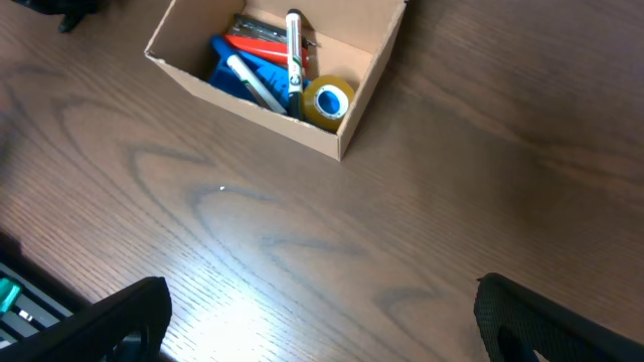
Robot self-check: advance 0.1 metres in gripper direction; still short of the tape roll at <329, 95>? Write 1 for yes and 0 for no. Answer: 1
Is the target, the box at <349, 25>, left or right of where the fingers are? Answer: From what I can see, right.
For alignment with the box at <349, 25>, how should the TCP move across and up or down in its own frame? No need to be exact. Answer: Go 3 centimetres right and 8 centimetres up.
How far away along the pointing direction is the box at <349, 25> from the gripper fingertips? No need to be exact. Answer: Around 31 centimetres forward.
